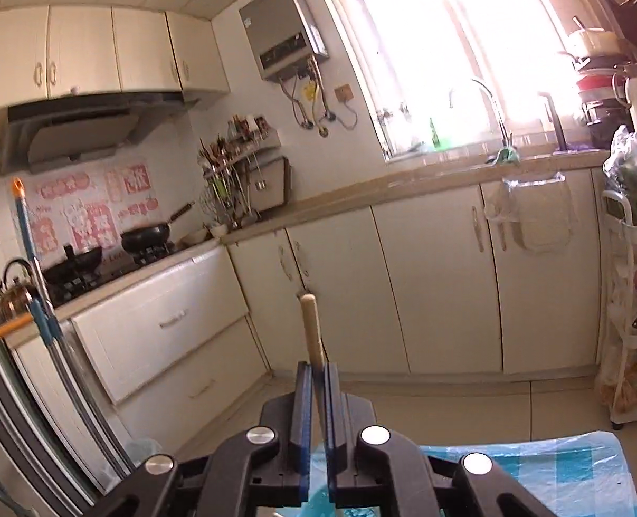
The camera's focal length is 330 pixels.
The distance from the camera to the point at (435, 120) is 1.4 metres.
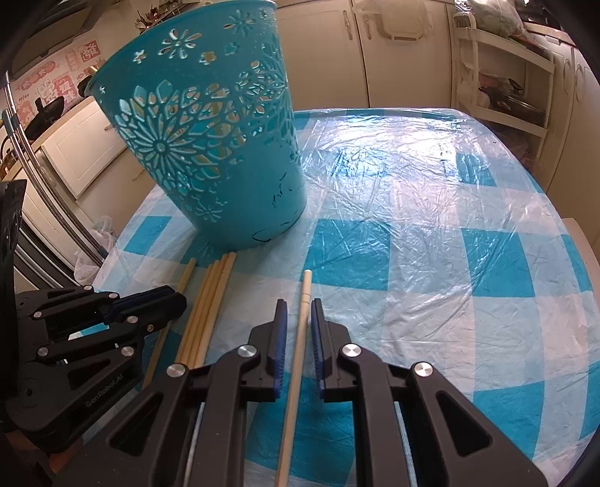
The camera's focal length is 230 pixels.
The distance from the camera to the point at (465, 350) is 0.1 metres.
